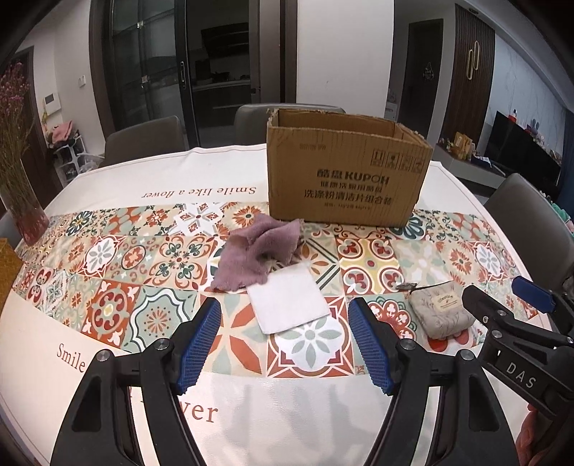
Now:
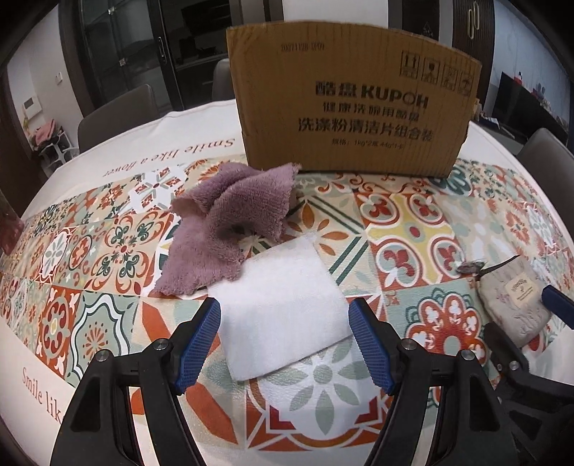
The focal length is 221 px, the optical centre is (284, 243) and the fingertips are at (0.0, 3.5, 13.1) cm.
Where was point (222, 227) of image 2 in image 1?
[258, 254]
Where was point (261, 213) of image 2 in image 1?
[281, 248]
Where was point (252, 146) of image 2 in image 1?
[274, 203]
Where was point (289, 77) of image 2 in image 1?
[302, 165]
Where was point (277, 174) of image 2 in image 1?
[291, 227]
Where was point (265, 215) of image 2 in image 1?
[283, 249]
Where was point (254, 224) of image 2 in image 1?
[275, 254]
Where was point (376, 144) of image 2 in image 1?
[352, 206]
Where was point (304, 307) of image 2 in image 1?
[301, 300]
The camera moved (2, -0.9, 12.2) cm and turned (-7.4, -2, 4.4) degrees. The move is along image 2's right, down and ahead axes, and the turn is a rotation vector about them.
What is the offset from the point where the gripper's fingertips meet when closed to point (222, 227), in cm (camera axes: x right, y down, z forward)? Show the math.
Match in image 1: (258, 254)
Lens distortion: too large to triangulate
Depth ≈ 14.3 cm
Right of the camera ≈ -4.2 cm
Down from the camera ≈ -1.1 cm
Offset = (right, down, depth) − fingertips = (-4.2, -1.1, 14.3) − (0.0, 3.5, 13.1) = (-4.2, -4.6, 1.2) cm
Between the fingers? no
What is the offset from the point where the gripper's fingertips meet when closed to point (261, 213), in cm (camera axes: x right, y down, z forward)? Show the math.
Match in image 1: (281, 248)
Lens distortion: small
Corrected for the turn = (281, 248) rotated by (7.4, 2, -4.4) degrees = (288, 219)
Shift in x = 288 − 261 = 27 px
Pixels from centre = 288 − 284 = 4 px
Depth = (focal length × move right − pixels from centre × move ahead) ÷ shift = (221 × 2 − 4 × 12.2) ÷ 27 = (442 − 48.8) ÷ 27 = 393.2 ÷ 27 = 14.6 cm
Right of the camera = (x − centre x) × depth ÷ focal length = (261 − 284) × 14.6 ÷ 221 = -1.5 cm
Down from the camera = (y − centre y) × depth ÷ focal length = (213 − 243) × 14.6 ÷ 221 = -2.0 cm
Offset = (right, down, depth) − fingertips = (-1.5, -2.0, 14.6) − (0.0, 3.5, 13.1) = (-1.5, -5.5, 1.5) cm
Between the fingers? no
